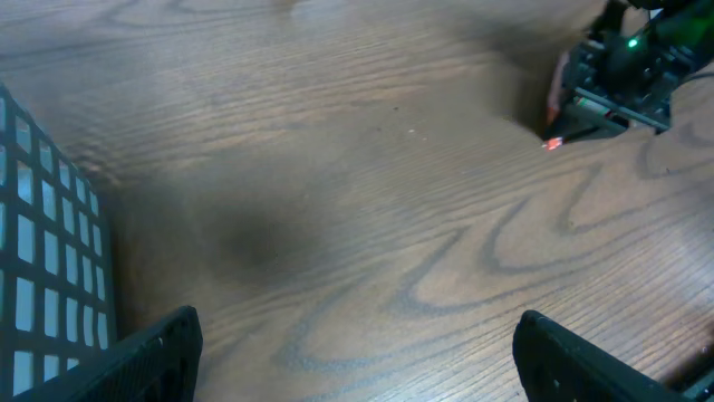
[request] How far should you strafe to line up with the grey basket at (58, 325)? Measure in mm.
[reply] Left by 167 mm
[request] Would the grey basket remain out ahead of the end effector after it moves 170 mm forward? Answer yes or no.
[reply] No
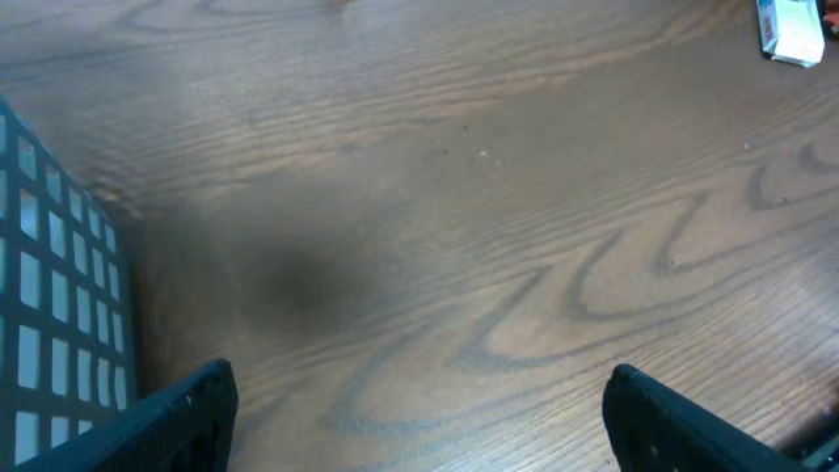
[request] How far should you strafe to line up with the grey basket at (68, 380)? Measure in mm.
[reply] Left by 167 mm
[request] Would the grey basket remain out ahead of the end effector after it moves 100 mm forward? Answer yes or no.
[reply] No
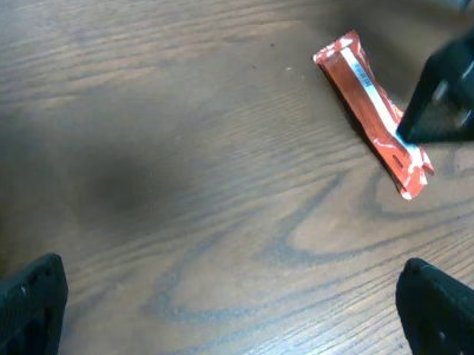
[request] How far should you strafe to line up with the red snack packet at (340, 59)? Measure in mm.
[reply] Right by 110 mm
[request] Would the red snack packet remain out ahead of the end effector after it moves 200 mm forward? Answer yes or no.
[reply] Yes
